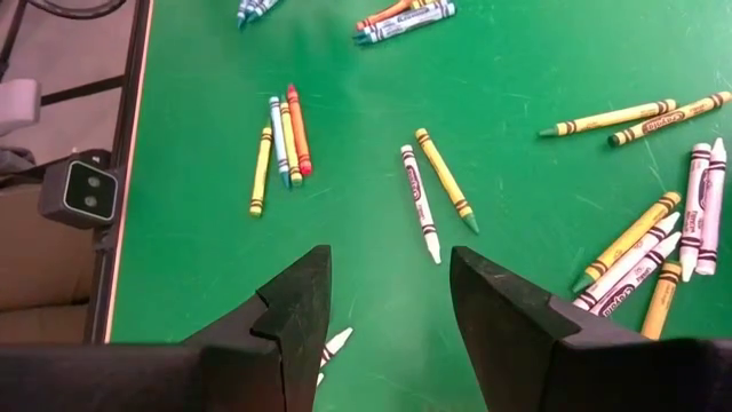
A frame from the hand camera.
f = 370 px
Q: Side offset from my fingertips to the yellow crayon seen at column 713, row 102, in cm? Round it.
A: Right 22 centimeters.
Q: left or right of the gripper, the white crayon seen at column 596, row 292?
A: Right.
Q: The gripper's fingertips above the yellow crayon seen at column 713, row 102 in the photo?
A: No.
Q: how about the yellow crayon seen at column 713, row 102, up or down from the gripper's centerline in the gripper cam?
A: Up.
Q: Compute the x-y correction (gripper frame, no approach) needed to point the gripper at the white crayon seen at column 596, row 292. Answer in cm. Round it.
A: Right 13 centimeters, down 7 centimeters.
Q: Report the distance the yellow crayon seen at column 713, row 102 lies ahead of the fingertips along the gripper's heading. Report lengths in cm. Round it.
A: 16 centimeters.
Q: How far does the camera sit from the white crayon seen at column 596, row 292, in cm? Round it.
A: 22 centimeters.
